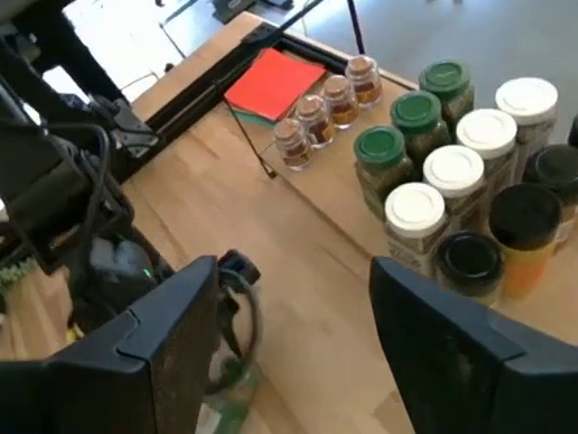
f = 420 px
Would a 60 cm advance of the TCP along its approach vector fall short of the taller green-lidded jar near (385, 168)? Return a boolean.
false

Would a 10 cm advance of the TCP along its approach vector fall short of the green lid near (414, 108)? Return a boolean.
true

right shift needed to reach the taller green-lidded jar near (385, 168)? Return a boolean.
true

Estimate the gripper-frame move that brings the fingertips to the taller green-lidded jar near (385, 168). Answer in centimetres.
Shift 10.4 cm right, 5.0 cm down and 26.7 cm forward.

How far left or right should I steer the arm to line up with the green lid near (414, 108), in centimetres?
13.3 cm right, approximately.

